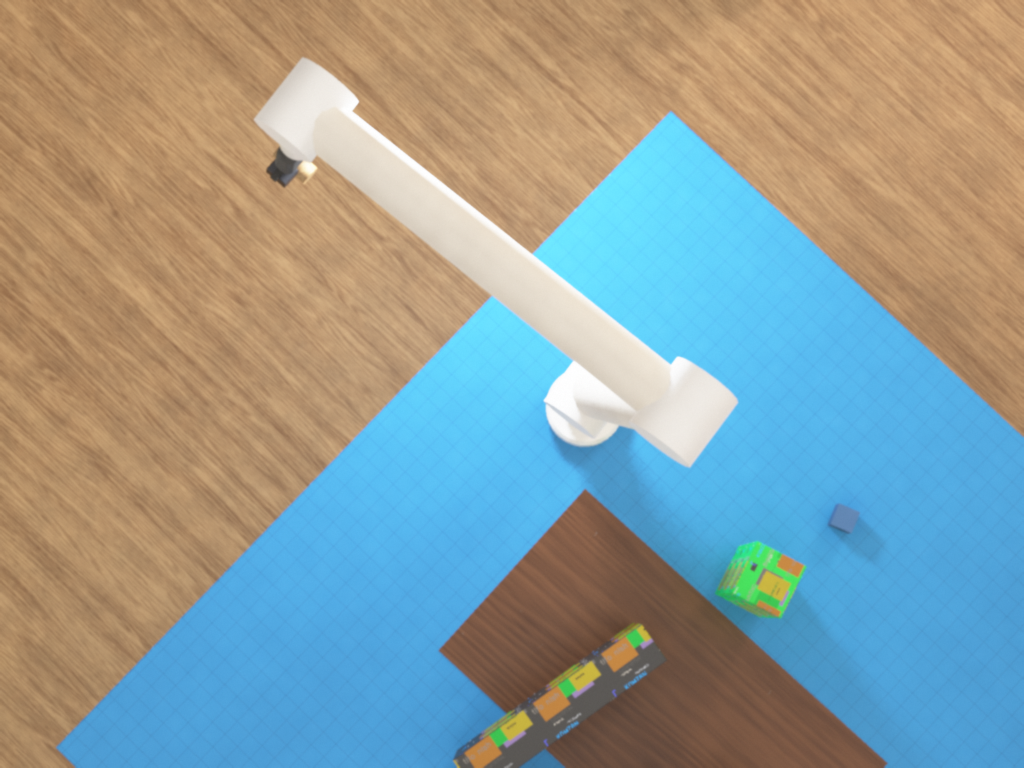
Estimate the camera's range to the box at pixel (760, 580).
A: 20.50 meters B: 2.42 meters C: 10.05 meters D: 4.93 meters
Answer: B
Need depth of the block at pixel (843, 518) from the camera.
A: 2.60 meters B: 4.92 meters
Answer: A
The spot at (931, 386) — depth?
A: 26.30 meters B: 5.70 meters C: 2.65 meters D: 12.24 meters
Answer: C
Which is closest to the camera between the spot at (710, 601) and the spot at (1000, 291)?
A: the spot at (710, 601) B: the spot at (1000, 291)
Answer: A
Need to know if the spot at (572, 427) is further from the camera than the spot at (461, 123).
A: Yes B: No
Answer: B
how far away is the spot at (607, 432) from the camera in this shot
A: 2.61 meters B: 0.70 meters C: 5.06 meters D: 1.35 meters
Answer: A
